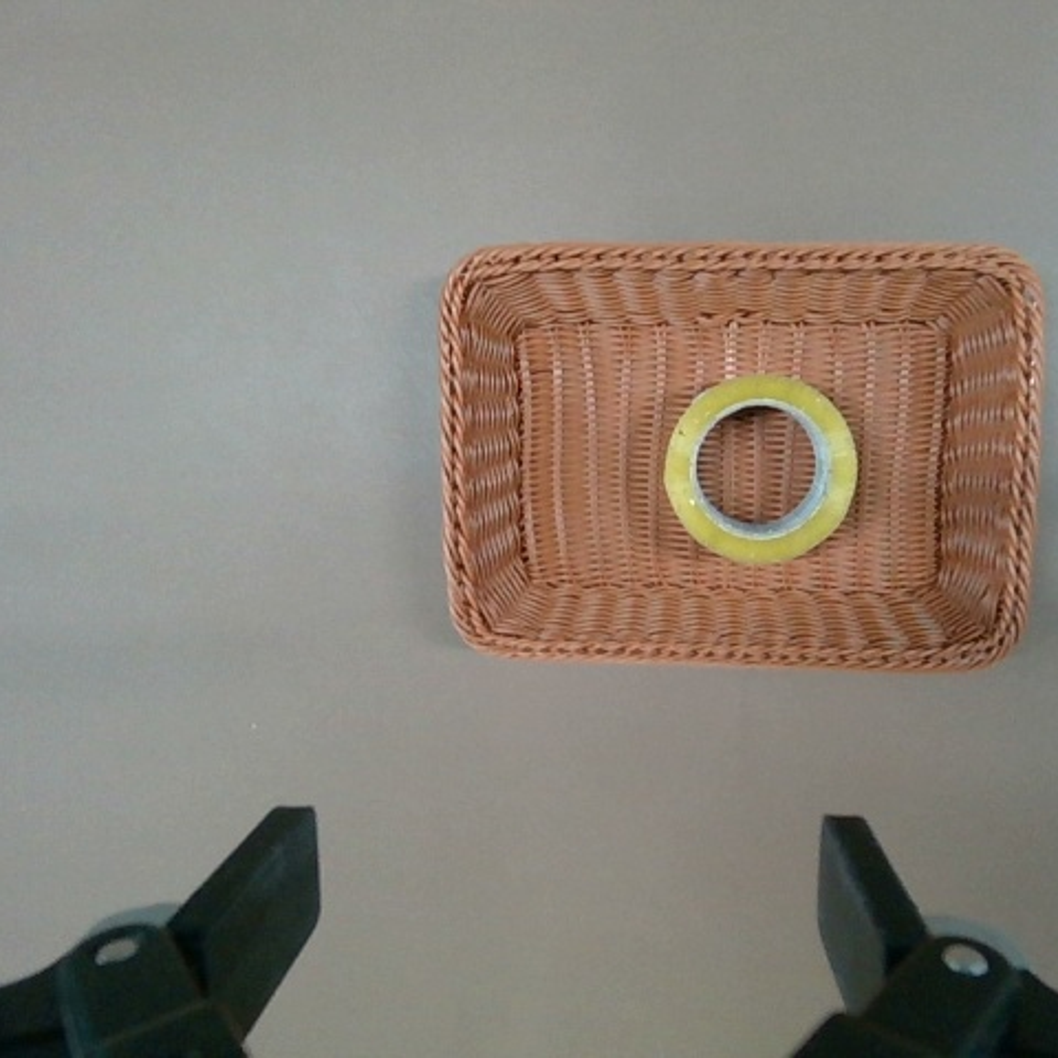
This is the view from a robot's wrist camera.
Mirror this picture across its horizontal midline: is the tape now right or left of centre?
right
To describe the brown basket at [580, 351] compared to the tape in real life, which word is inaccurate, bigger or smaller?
smaller
